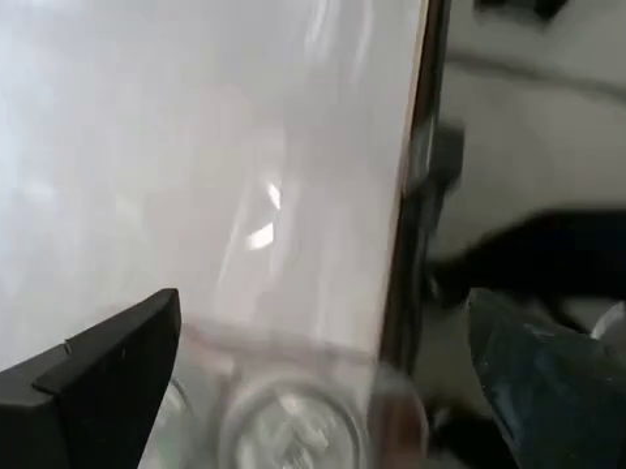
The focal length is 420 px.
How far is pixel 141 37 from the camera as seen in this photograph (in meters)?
0.373

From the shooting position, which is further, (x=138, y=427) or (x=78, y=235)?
(x=78, y=235)

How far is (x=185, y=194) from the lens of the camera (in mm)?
333

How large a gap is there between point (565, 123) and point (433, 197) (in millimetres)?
1334

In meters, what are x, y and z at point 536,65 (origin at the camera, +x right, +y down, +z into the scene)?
(0.735, -0.558, 1.439)

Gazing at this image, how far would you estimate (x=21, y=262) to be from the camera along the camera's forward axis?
299mm

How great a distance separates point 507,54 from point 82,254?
152.7 centimetres

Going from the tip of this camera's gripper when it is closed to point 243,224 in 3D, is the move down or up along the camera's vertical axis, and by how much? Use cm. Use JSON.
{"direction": "up", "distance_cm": 2.8}

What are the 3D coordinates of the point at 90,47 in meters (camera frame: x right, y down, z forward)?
(-0.198, -0.167, 0.363)

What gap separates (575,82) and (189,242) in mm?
1560

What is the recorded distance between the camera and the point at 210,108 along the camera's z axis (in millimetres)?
359

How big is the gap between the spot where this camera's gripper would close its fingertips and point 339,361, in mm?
214

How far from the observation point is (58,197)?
1.042 ft

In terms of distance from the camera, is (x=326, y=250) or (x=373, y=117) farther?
(x=373, y=117)

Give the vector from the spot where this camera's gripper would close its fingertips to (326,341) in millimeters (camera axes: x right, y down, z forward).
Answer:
(7, 60, 204)

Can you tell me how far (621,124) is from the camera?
142.4cm

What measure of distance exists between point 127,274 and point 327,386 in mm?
170

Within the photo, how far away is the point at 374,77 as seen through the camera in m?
0.391

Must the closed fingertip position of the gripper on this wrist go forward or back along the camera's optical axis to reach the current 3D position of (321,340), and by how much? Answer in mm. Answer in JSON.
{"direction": "forward", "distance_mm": 203}

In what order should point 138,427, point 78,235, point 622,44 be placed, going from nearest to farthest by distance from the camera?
point 138,427 → point 78,235 → point 622,44

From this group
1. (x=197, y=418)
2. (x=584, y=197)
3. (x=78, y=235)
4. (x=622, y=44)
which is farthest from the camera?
(x=622, y=44)

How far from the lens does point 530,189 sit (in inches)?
51.67

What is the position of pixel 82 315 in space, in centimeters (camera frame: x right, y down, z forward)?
(-16.7, 5.9, 29.4)

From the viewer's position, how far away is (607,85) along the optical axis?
145.7 cm

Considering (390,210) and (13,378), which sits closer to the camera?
(13,378)

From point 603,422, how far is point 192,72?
14.91 inches

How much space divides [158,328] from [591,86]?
1732 mm
